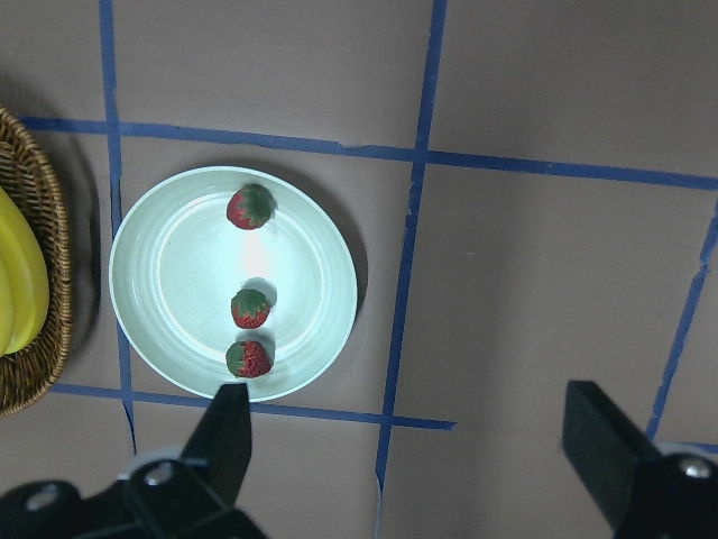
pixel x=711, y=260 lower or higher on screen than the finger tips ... higher
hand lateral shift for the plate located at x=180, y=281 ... 6.9 inches to the left
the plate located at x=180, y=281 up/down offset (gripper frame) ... 1.2 inches down
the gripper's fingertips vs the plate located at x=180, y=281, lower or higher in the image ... lower
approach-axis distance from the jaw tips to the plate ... 10.8 inches
